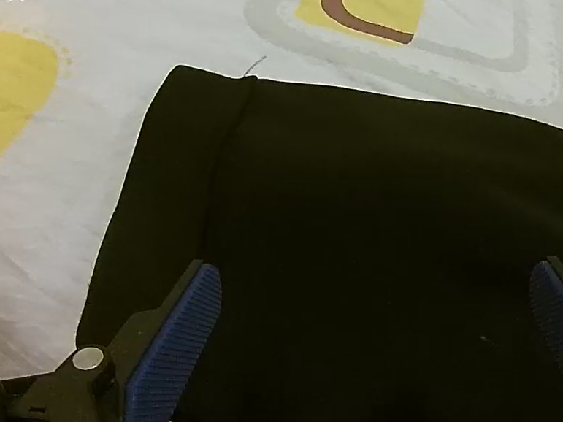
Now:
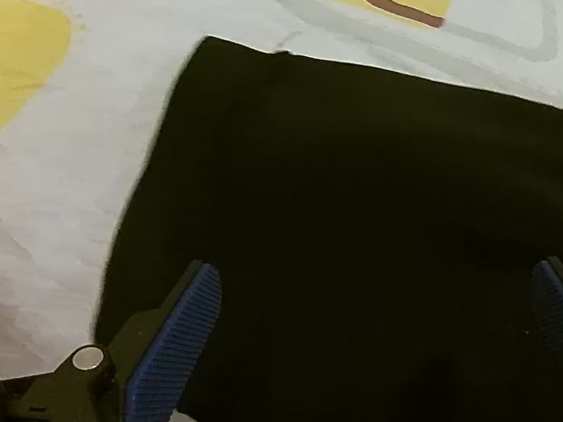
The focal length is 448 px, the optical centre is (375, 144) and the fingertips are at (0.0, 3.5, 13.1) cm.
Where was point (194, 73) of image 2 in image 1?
[165, 101]
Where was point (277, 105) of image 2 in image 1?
[247, 128]
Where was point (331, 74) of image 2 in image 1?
[298, 96]
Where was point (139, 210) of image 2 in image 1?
[120, 231]
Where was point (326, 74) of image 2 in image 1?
[294, 96]
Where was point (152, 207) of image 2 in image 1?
[132, 228]
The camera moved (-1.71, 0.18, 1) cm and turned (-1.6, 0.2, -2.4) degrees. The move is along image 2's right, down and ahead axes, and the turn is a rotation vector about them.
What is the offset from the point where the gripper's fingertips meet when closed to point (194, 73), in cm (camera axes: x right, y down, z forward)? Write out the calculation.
Same point in image 1: (165, 101)
Lens distortion: too large to triangulate
Depth by eye ≈ 18.4 cm
Right of the camera ≈ -8.0 cm
Down from the camera ≈ -3.1 cm
From the fingertips = (right, down, depth) - fingertips = (-8.0, -3.1, 18.4) - (0.0, 3.5, 13.1) = (-8.0, -6.6, 5.3) cm
Between the fingers? no
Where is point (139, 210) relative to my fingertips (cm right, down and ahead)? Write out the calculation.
Same point in image 1: (120, 231)
Lens distortion: too large to triangulate
Depth by eye ≈ 15.4 cm
Right of the camera ≈ -9.1 cm
Down from the camera ≈ 2.6 cm
From the fingertips = (right, down, depth) - fingertips = (-9.1, 2.6, 15.4) - (0.0, 3.5, 13.1) = (-9.1, -0.9, 2.3) cm
Between the fingers? no
